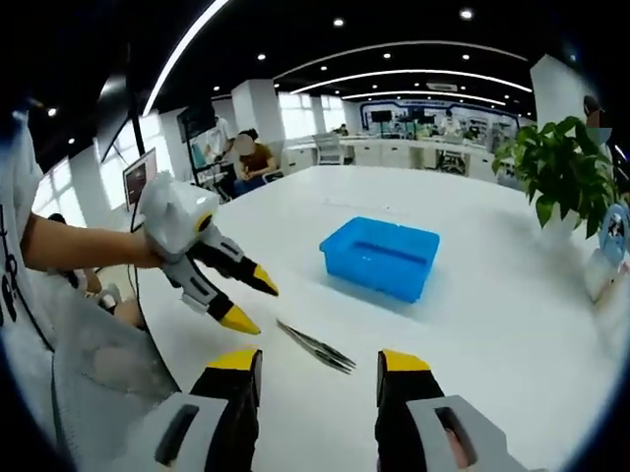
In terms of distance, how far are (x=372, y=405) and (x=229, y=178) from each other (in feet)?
8.144

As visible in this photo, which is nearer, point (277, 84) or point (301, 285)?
point (301, 285)

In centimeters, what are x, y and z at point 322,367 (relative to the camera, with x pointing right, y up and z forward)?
(0.5, -13.2, 20.9)

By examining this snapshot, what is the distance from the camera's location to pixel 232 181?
2156mm

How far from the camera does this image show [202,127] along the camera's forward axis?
4.820ft

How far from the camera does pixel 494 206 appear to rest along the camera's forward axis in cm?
47.7

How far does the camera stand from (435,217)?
46.0 centimetres

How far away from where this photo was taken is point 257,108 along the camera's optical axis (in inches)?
130.41

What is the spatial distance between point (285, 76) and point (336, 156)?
258.9 cm

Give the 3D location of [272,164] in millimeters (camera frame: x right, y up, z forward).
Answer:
(-504, 938, 2110)

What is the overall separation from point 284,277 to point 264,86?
14.983 feet

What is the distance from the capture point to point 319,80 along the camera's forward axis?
359.0cm

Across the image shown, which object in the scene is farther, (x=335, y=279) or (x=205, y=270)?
(x=205, y=270)

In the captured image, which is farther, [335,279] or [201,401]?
[335,279]

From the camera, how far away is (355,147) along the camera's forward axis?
2.524 meters

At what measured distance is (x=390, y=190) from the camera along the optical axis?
66.1cm

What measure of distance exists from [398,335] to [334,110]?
20.457 ft
